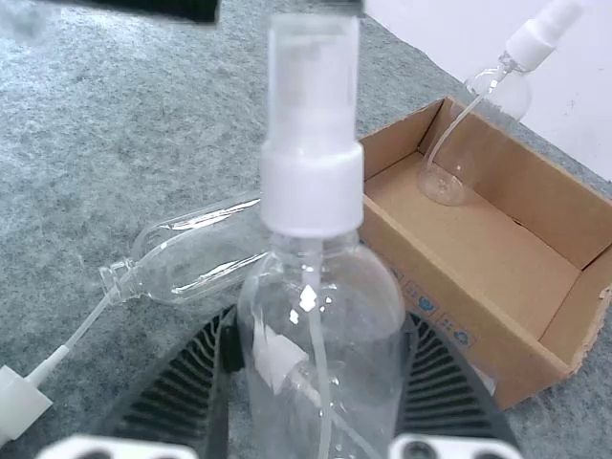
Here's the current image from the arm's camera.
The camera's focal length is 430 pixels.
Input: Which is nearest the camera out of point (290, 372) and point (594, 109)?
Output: point (290, 372)
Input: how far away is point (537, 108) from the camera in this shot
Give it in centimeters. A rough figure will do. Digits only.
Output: 48
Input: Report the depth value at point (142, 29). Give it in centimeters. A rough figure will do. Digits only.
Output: 40
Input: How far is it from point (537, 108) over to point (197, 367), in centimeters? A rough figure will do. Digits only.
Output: 50
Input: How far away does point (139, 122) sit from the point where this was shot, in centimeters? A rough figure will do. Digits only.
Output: 32
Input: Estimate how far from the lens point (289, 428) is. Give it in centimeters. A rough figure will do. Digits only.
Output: 13
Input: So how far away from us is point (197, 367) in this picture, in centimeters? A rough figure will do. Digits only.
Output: 11
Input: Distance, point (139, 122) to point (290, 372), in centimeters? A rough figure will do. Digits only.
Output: 26
